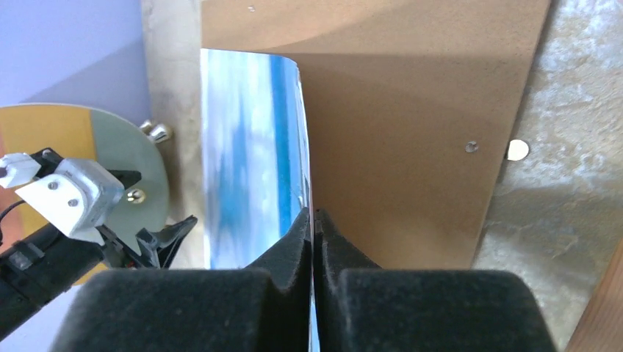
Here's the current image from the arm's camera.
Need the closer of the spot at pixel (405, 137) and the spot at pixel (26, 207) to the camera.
The spot at pixel (405, 137)

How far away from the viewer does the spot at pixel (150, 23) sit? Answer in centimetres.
46.0 cm

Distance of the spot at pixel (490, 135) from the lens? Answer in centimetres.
13.0 cm

